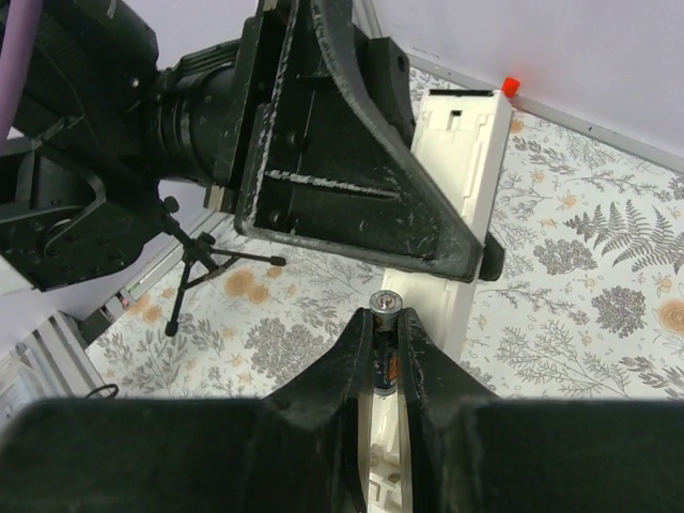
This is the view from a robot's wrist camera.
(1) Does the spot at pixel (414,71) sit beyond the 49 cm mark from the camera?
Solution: Yes
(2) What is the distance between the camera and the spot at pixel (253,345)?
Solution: 62.8 cm
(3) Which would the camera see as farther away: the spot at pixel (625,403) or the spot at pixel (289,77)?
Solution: The spot at pixel (289,77)
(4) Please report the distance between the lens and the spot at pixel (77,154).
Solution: 23.2 cm
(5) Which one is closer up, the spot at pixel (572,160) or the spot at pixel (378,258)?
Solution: The spot at pixel (378,258)
